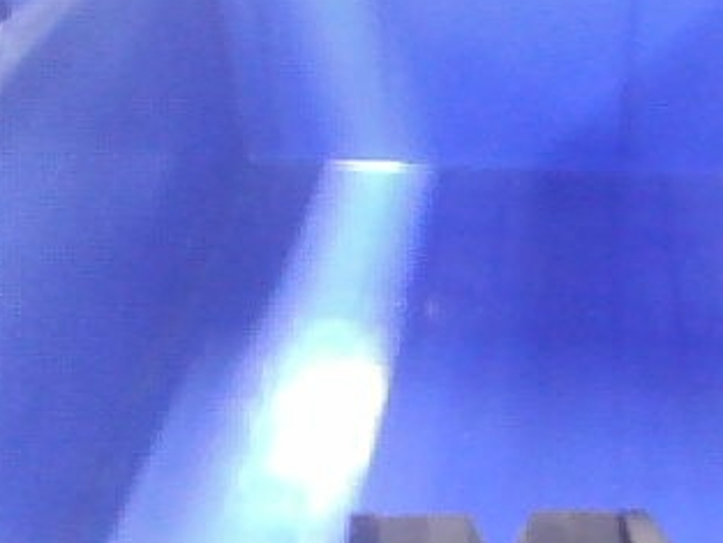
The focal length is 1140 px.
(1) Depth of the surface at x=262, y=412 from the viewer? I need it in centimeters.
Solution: Approximately 51.2 cm.
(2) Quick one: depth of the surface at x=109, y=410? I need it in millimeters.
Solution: Approximately 494 mm.
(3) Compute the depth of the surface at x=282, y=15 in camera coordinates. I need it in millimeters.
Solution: Approximately 637 mm.
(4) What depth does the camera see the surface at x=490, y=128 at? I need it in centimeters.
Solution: Approximately 64.9 cm.
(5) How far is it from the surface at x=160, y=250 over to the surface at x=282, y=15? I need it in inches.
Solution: Approximately 6.4 in.
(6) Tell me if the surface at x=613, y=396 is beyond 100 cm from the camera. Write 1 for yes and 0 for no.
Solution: 0
